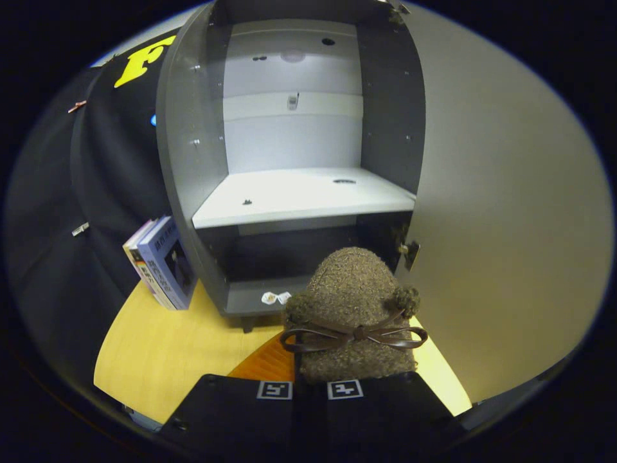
Prompt: Along the viewing direction, how far away is the white shelf located at (300, 193)?
a) 166 mm
b) 618 mm
c) 86 mm
d) 320 mm
Response: d

Prompt: Order the grey shoe cabinet located at (184, 167) and the yellow table located at (165, 347) by distance to the camera: which is closest?
a) the grey shoe cabinet
b) the yellow table
Response: a

Prompt: How far back from point (475, 157) is point (339, 114) along the optical axis?
a) 826 mm
b) 272 mm
c) 156 mm
d) 474 mm
Response: b

Prompt: Checking: how far is the small white scrap located at (273, 298) from my camera right now?
a) 365 mm
b) 563 mm
c) 869 mm
Response: a

Prompt: What's the camera depth reading for point (183, 229)?
a) 77 mm
b) 231 mm
c) 44 mm
d) 133 mm
Response: b

Prompt: From the camera's viewpoint, is point (422, 320) closer in than point (459, 343)?
a) Yes
b) No
Response: b

